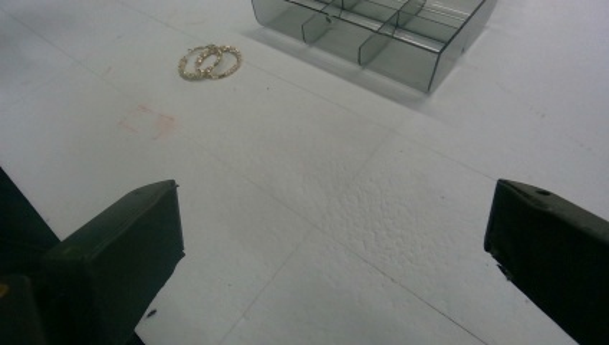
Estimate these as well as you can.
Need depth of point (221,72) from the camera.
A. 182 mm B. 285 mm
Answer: B.
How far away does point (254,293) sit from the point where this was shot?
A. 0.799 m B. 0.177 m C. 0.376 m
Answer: B.
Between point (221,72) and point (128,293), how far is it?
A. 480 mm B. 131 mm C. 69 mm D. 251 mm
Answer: D.
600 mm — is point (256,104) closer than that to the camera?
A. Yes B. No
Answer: A.
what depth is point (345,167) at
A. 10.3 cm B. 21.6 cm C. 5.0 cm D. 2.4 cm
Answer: B.
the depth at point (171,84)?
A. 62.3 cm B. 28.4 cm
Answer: B.
